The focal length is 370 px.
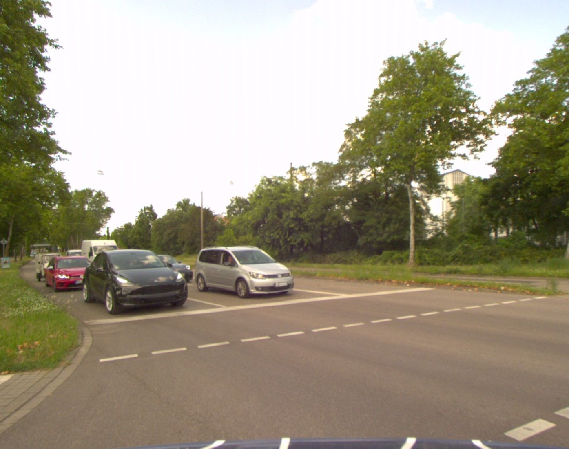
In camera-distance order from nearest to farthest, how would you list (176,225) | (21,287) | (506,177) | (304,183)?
(21,287) < (506,177) < (304,183) < (176,225)

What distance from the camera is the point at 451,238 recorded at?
1224 inches

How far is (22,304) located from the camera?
10018mm

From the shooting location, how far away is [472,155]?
2483 centimetres

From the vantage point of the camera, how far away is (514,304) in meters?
9.60

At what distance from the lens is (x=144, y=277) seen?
960 cm

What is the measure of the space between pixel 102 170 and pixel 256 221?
13.5 meters

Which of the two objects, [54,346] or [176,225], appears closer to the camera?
[54,346]

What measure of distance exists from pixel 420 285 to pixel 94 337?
34.7 ft

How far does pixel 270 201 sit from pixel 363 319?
26343mm

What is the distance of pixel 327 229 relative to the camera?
32460 mm

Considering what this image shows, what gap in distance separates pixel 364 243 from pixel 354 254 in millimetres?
1751

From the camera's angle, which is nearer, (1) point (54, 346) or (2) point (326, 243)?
(1) point (54, 346)

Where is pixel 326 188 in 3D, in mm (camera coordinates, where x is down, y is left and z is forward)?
(-2827, -3428, 29883)

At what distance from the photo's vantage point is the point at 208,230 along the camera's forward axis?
63970mm

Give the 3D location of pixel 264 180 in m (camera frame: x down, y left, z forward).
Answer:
(-4.42, 2.02, 38.20)

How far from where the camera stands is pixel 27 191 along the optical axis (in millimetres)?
34034

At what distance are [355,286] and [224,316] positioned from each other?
23.2 ft

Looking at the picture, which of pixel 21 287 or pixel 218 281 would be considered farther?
pixel 21 287

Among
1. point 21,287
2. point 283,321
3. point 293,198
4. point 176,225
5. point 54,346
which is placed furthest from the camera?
point 176,225

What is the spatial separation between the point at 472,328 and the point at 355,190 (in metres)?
22.7

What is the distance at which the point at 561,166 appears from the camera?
20.9m

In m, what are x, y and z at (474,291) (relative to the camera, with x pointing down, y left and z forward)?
(2.15, -6.13, 11.77)
